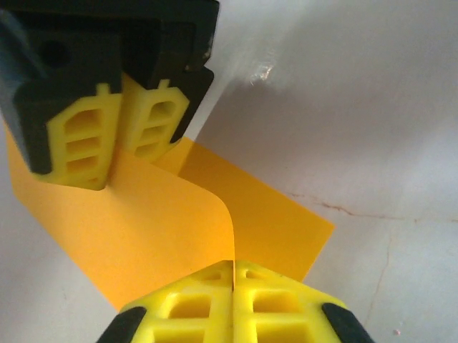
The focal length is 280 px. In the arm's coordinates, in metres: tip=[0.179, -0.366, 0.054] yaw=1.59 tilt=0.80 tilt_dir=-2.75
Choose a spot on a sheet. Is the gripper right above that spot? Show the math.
Sheet: pixel (164, 229)
Spot straight below the gripper: (265, 268)
Error right in the picture ≈ -0.029 m
Error up in the picture ≈ 0.017 m
Picture right, in the arm's axes = (cos(yaw), sin(yaw)) = (cos(1.59), sin(1.59)) = (-0.019, 1.000)
Picture up, in the arm's axes = (-sin(yaw), cos(yaw)) = (-1.000, -0.019)
Move = error right × picture right + error up × picture up = -0.029 × (-0.019, 1.000) + 0.017 × (-1.000, -0.019) = (-0.016, -0.029) m
New position = tip + move = (0.179, -0.366) + (-0.016, -0.029) = (0.163, -0.395) m
Distance to move = √((-0.016)² + (-0.029)²) = 0.033 m
Lined up (within 0.02 m)? 0.033 ≥ 0.02, so no
